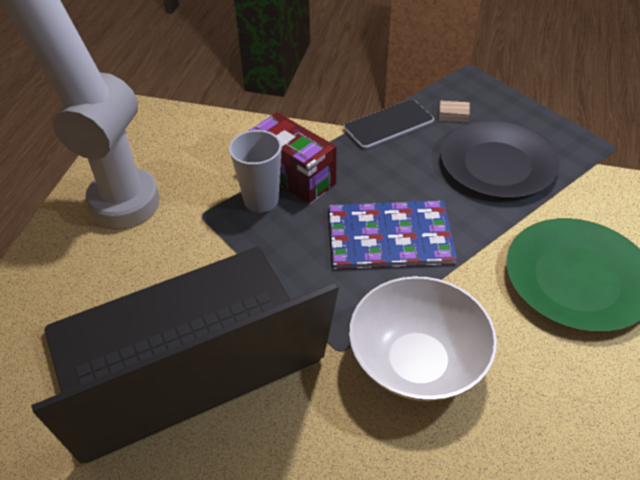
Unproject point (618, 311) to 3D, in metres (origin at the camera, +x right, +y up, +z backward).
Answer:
(0.400, -0.096, -0.911)

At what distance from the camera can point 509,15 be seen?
120.39 inches

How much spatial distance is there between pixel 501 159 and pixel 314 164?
0.33 metres

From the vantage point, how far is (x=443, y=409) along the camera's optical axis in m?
0.83

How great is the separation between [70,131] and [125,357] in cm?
31.3

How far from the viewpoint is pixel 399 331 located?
90.1 cm

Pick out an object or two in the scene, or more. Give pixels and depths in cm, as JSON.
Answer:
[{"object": "plate", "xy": [500, 158], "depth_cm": 112.8}, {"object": "bowl", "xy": [422, 338], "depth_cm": 89.5}]

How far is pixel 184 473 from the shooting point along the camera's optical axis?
78.1cm

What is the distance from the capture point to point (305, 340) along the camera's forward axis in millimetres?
788

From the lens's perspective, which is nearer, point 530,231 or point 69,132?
point 69,132

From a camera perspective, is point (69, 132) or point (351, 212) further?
point (351, 212)

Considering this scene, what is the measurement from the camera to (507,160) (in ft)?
3.69

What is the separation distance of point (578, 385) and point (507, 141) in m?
0.46

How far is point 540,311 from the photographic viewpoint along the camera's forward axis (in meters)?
0.90

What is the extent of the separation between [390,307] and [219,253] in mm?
273

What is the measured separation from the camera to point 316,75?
9.090 ft

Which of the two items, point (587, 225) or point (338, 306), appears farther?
point (587, 225)

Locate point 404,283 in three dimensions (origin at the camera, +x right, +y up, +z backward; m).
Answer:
(0.111, -0.057, -0.896)
